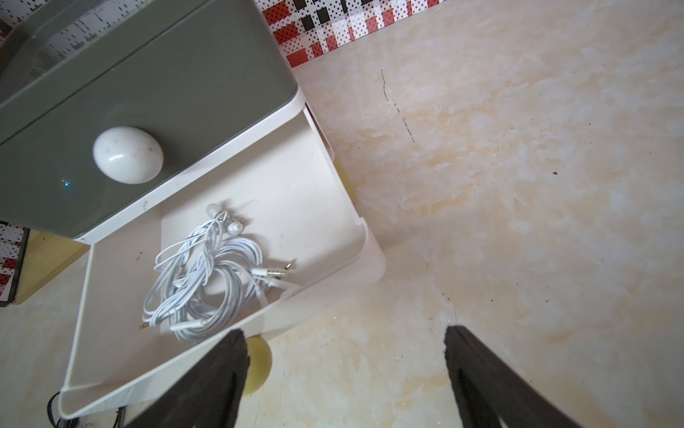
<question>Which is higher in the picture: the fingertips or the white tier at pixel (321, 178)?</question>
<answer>the white tier at pixel (321, 178)</answer>
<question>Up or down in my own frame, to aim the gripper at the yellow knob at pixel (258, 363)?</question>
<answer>down</answer>
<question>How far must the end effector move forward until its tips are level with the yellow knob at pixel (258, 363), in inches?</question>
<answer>0.9 inches</answer>
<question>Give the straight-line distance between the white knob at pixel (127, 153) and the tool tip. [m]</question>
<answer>0.143 meters</answer>
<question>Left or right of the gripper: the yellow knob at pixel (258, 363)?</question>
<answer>left</answer>
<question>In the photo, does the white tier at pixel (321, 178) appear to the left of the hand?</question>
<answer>yes</answer>
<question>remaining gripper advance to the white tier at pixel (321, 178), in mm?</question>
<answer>139 millimeters</answer>
